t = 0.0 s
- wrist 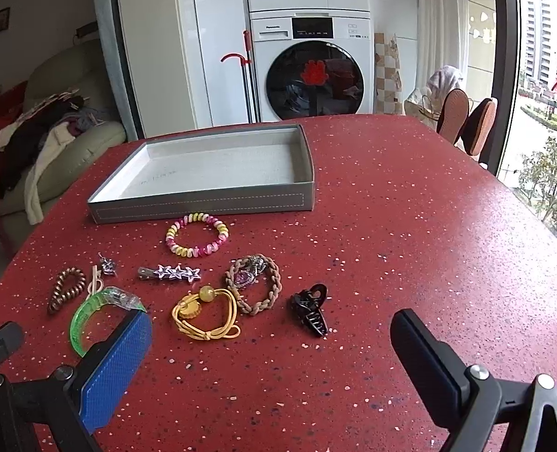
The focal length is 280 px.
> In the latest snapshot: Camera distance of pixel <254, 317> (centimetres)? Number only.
21.1
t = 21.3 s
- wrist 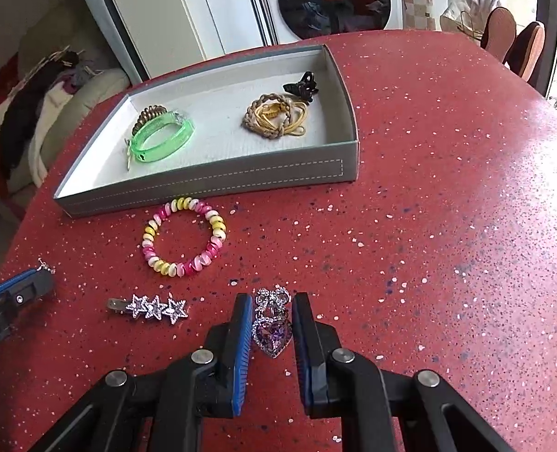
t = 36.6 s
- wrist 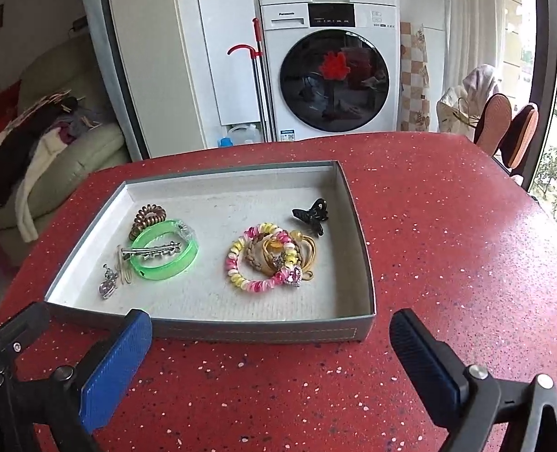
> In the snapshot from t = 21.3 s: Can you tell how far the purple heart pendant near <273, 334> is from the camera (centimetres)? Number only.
11.4
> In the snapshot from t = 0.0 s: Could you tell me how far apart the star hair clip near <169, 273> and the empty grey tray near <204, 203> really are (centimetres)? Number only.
9.7
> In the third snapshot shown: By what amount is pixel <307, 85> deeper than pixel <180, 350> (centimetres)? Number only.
94.7
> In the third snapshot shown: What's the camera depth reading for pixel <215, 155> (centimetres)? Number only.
46.0
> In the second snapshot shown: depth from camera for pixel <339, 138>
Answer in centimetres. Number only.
22.5
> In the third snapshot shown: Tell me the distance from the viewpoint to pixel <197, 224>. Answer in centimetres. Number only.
31.1
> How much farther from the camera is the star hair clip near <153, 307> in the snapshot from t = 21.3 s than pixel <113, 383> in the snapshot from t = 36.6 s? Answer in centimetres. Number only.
9.3
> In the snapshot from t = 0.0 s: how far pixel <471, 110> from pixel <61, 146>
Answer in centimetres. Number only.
171.0
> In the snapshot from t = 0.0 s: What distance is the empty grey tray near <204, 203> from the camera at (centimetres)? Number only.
30.9
